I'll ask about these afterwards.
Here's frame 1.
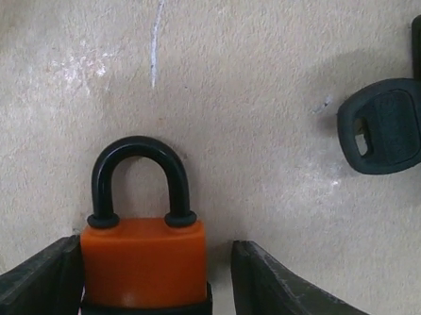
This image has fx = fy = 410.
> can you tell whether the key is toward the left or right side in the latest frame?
right
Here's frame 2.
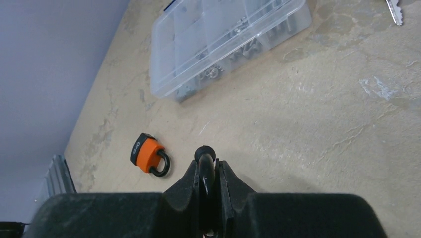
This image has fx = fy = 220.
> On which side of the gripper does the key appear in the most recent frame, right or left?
right
